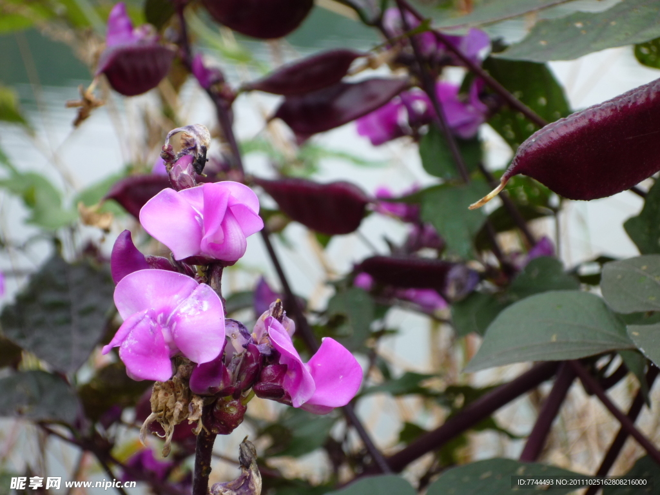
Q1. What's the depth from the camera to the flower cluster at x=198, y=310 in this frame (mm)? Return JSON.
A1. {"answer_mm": 197}

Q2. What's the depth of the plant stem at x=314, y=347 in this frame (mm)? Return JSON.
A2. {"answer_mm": 331}

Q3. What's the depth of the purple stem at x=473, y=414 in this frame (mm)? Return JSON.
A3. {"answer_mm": 334}

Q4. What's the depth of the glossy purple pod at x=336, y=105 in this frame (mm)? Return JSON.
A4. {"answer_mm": 359}

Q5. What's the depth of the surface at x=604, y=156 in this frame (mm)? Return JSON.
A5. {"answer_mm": 220}

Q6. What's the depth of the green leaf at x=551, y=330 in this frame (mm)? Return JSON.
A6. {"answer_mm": 251}

